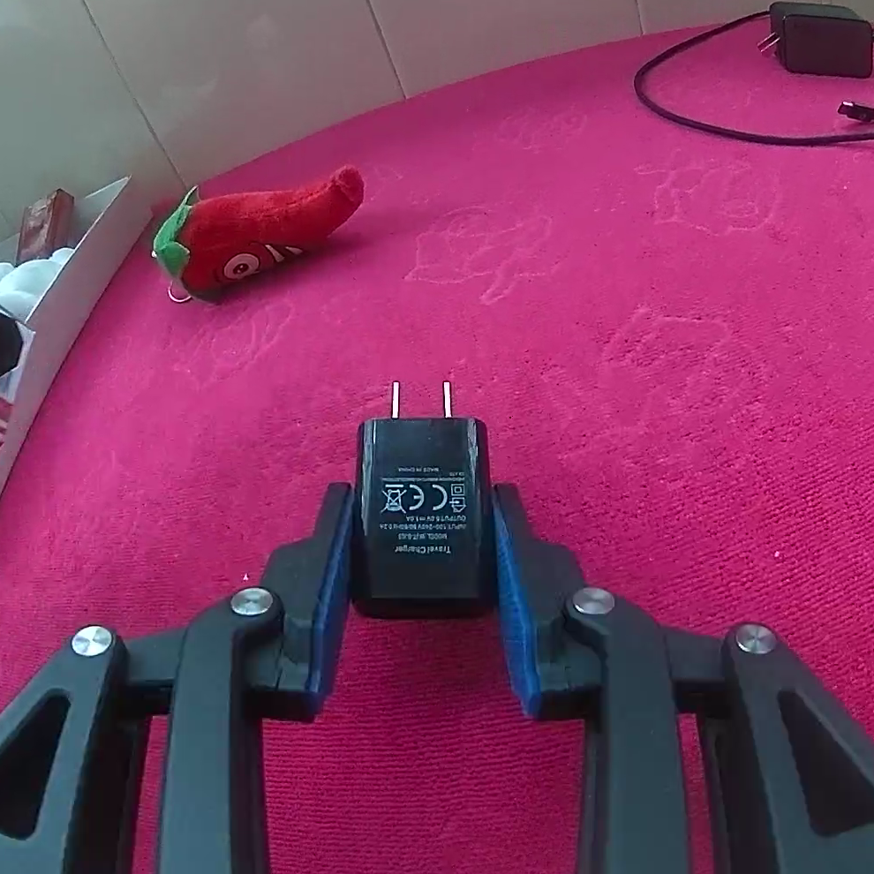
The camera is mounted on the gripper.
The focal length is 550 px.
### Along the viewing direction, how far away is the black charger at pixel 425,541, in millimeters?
approximately 103 millimeters

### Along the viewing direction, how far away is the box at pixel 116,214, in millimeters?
approximately 340 millimeters

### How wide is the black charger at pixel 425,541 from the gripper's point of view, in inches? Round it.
approximately 1 inch

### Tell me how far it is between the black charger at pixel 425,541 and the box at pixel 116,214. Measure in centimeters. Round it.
approximately 35 centimeters

